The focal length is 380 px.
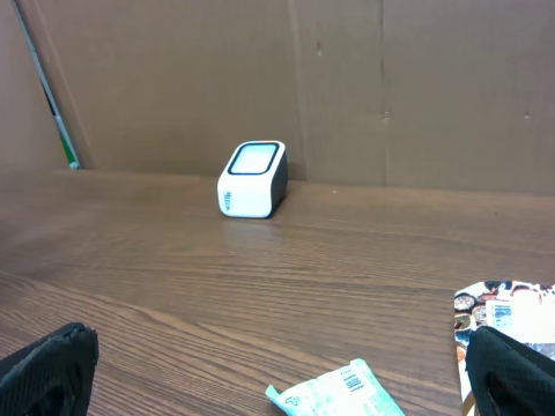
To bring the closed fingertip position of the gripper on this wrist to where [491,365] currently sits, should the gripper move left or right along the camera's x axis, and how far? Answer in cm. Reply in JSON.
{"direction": "right", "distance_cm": 4.6}

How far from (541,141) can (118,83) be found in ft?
2.691

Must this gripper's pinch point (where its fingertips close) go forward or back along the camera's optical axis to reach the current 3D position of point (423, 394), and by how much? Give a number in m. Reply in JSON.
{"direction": "forward", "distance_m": 0.180}

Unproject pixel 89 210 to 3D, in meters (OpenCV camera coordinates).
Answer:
(-0.351, 0.005, 0.710)

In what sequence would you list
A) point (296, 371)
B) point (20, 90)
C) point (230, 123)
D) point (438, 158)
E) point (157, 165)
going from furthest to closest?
point (20, 90)
point (157, 165)
point (230, 123)
point (438, 158)
point (296, 371)

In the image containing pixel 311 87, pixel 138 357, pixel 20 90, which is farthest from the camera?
pixel 20 90

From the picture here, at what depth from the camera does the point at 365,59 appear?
55.5cm

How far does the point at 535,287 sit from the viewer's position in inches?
11.44

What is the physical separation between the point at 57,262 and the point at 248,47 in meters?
0.450

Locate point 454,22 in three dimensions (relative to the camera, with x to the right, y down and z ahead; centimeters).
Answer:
(23.4, -24.5, 48.3)

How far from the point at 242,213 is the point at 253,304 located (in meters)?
0.209

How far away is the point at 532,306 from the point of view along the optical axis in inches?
10.83

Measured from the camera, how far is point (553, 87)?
0.464 metres

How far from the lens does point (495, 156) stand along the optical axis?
1.740 feet

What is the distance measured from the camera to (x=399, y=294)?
0.378 m

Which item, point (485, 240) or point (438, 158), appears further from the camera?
point (438, 158)

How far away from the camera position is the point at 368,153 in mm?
619

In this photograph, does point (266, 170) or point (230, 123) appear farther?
point (230, 123)

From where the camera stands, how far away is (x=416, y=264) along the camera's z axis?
0.418 m

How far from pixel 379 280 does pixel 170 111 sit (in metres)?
0.594

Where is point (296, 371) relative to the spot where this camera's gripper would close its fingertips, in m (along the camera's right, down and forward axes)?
(0.013, 0.102, 0.217)

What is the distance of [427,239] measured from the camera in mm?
459

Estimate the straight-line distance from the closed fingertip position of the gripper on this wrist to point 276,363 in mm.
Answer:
248

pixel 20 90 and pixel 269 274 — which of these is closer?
pixel 269 274

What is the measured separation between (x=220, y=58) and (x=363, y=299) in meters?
0.508

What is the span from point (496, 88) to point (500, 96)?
0.47 inches

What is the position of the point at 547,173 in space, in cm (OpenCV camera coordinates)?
(37.8, -4.8, 50.9)
